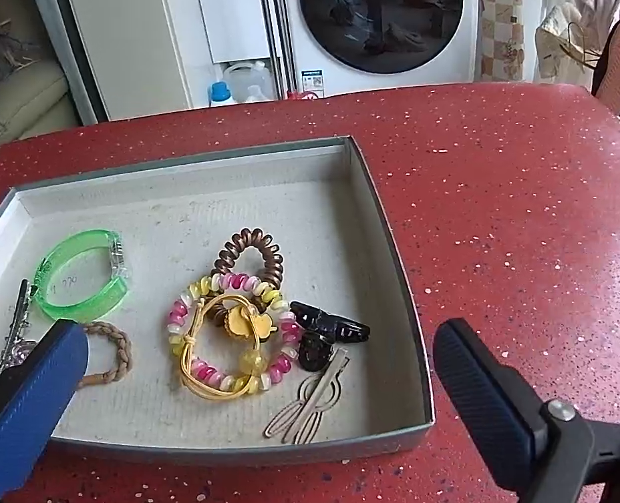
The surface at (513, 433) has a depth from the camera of 7cm.
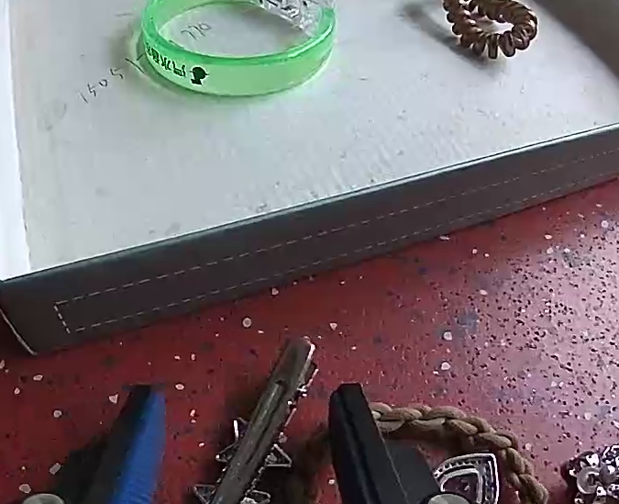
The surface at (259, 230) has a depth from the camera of 12cm.
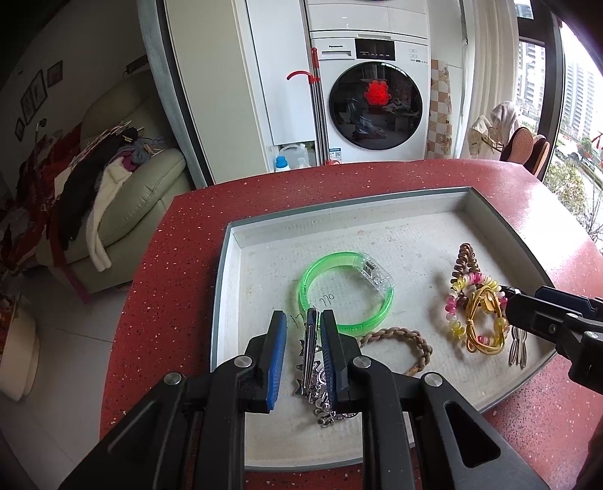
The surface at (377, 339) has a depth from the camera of 16cm.
